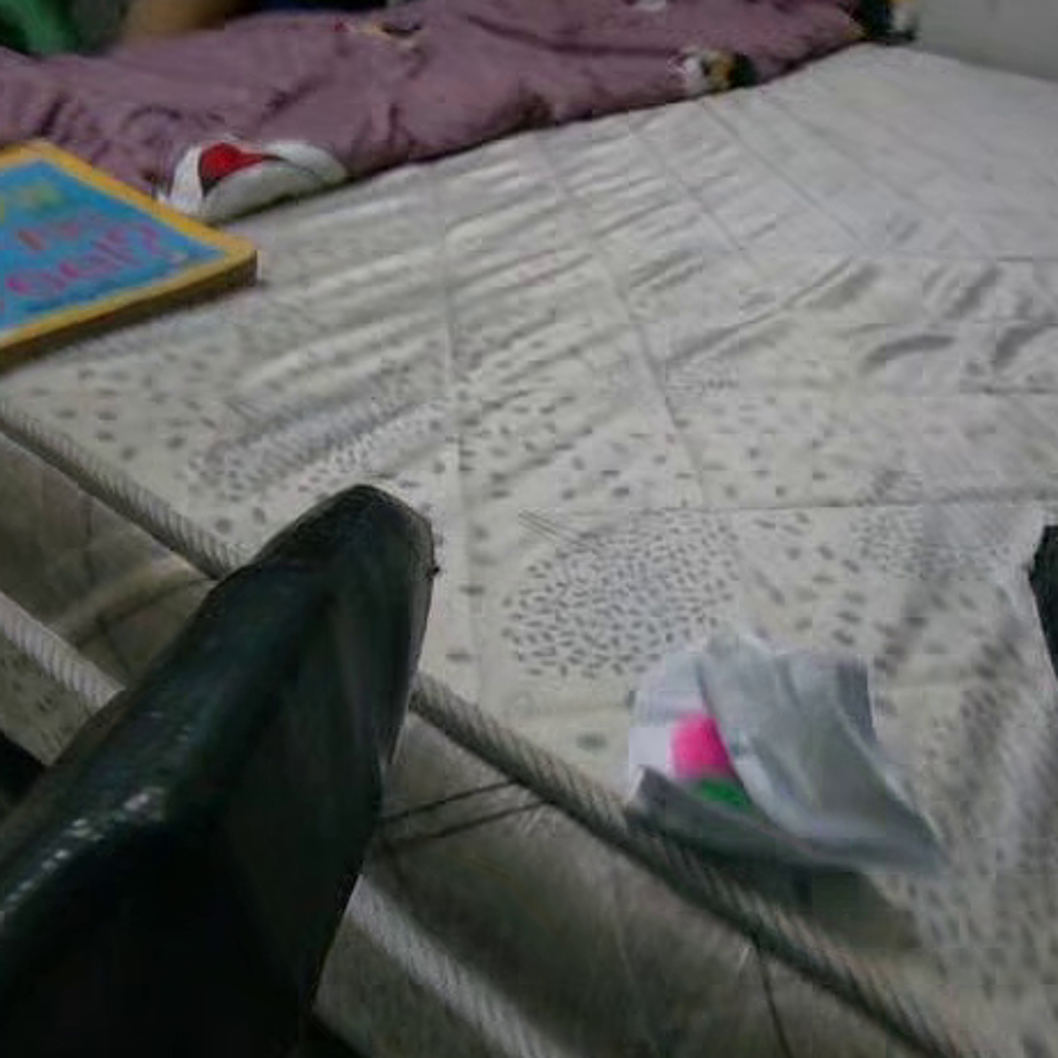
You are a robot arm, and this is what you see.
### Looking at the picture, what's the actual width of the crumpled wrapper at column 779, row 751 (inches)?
2.2 in

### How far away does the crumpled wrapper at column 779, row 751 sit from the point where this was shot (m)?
0.246 m

